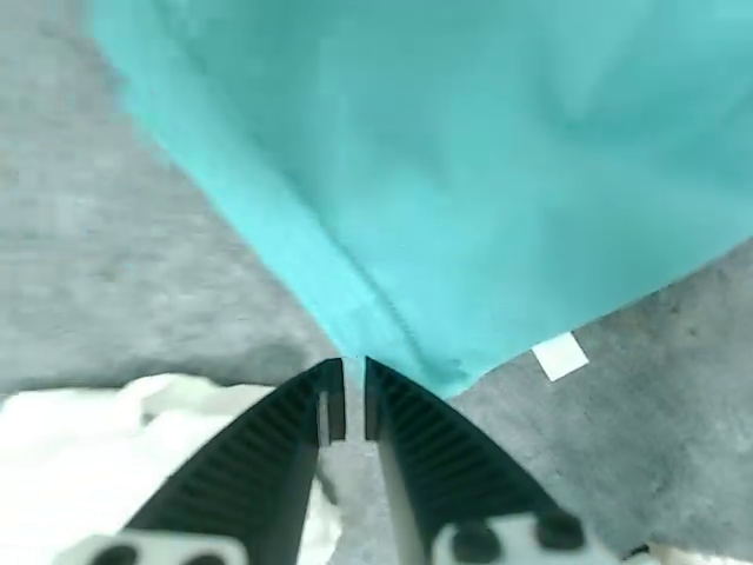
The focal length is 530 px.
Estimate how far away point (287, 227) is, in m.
0.165
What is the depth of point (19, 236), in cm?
16.2
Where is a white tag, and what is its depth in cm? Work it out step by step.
Pixel: (560, 357)
Edge pixels: (541, 365), (579, 345)
Span in pixels = √((579 - 541)² + (365 - 345)²) = 43 px
True span ≈ 1.6 cm
Depth = focal length × true span / span in pixels = 530 × 1.6 / 43 = 19.7 cm
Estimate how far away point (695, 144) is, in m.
0.160
